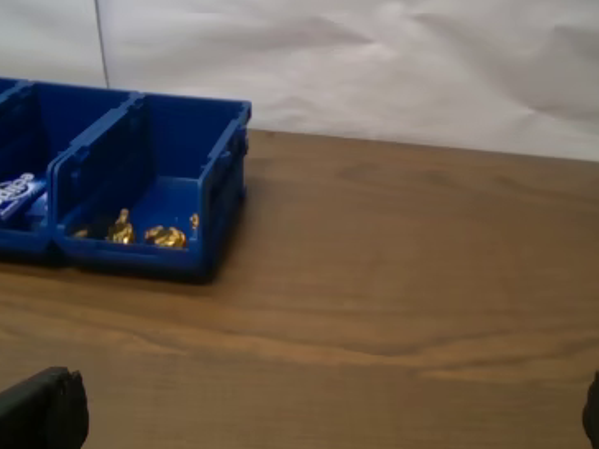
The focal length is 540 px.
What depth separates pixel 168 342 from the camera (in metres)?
0.34

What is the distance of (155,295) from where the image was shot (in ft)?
1.23

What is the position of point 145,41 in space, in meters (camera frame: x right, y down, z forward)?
(-0.154, -0.185, 0.551)

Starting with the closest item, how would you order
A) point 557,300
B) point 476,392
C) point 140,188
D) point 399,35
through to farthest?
point 476,392
point 557,300
point 140,188
point 399,35

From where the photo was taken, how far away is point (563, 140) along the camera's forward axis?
548 millimetres

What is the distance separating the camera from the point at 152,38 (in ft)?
1.80

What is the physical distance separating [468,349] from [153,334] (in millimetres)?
198

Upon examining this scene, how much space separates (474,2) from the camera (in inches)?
19.10

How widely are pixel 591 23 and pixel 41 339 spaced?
1.717 feet

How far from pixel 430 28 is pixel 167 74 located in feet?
0.89

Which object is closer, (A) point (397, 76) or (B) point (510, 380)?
(B) point (510, 380)

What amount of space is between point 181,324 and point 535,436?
219 mm

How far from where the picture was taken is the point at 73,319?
35.4 centimetres

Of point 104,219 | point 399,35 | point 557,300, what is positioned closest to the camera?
point 557,300

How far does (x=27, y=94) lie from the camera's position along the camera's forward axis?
45.7 cm

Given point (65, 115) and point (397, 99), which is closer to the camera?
point (65, 115)

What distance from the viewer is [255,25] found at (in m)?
0.53

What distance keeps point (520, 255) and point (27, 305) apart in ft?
1.19

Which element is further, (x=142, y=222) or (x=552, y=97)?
(x=552, y=97)

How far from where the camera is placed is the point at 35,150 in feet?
1.58

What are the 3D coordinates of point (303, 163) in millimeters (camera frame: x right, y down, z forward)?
(5, -62, 550)

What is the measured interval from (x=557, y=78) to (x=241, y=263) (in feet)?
1.19

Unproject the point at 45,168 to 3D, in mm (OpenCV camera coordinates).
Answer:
(-225, -50, 496)
